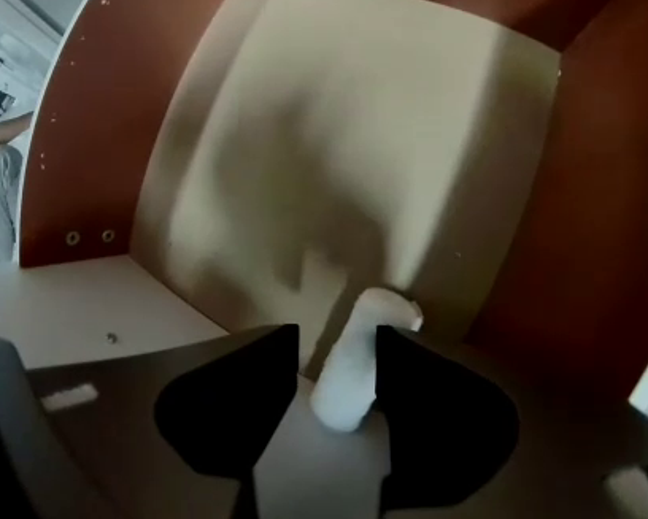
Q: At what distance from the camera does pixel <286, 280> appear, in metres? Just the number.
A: 0.148
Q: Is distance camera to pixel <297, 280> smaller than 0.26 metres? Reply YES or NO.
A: YES
